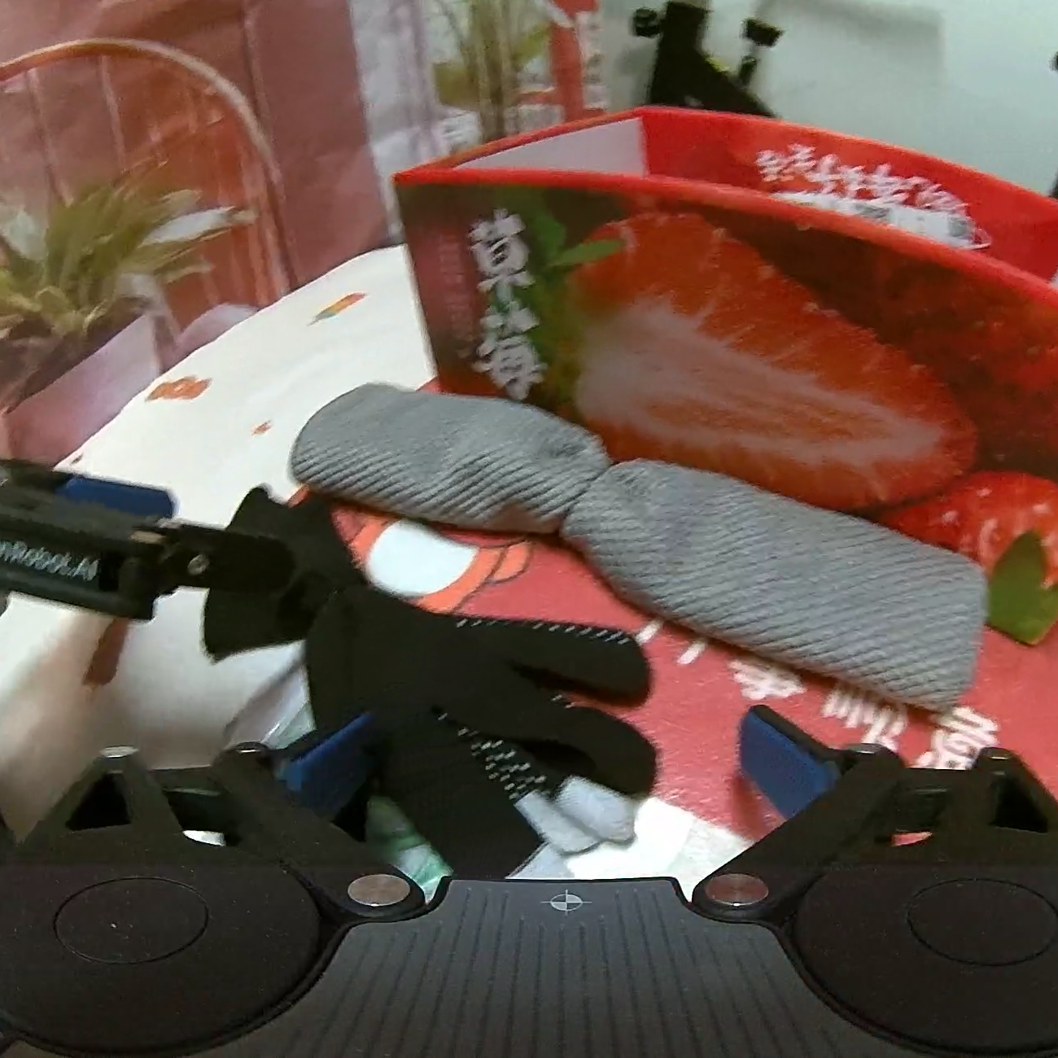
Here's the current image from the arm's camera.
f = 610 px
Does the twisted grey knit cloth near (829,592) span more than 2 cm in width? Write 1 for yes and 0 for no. 1
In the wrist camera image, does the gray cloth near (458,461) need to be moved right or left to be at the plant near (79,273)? left
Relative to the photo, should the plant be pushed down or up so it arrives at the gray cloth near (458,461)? down
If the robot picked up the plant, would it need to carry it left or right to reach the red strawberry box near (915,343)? right
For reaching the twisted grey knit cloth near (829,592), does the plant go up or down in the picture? down
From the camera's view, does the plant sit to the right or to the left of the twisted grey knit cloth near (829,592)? left
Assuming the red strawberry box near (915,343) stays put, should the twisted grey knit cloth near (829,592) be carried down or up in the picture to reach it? up
